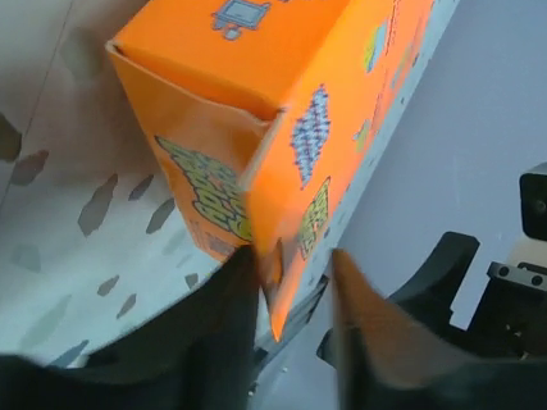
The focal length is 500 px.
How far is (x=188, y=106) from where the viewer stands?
105 millimetres

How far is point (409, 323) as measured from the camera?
9.0cm

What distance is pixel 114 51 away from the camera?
0.10m

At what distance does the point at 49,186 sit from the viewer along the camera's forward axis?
134mm

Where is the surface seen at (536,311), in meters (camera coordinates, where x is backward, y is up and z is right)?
(-0.255, -0.057, 0.139)

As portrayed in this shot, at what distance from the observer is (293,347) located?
2.248 feet

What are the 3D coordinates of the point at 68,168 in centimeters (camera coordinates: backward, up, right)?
(-13.7, 1.0, -5.4)

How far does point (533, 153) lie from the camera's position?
1.818 ft

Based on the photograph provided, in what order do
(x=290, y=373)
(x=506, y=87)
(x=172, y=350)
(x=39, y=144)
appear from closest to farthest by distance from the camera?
1. (x=172, y=350)
2. (x=39, y=144)
3. (x=506, y=87)
4. (x=290, y=373)

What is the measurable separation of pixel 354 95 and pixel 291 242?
0.148ft

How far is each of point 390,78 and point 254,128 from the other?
98mm

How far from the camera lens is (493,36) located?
1.817ft

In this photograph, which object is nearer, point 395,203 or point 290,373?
point 395,203

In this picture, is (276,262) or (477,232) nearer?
(276,262)

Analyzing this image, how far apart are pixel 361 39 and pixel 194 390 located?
0.09 meters

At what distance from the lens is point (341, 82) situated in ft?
0.40

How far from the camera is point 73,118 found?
12.9cm

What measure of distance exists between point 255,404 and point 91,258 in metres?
0.56

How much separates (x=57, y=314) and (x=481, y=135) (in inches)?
20.79

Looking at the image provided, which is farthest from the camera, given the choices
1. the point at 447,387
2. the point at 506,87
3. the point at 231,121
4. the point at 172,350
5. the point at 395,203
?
the point at 395,203

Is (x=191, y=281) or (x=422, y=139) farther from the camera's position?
(x=422, y=139)

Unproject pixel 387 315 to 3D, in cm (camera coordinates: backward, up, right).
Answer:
(-9.3, -2.1, 2.1)

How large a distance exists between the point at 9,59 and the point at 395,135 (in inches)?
21.50
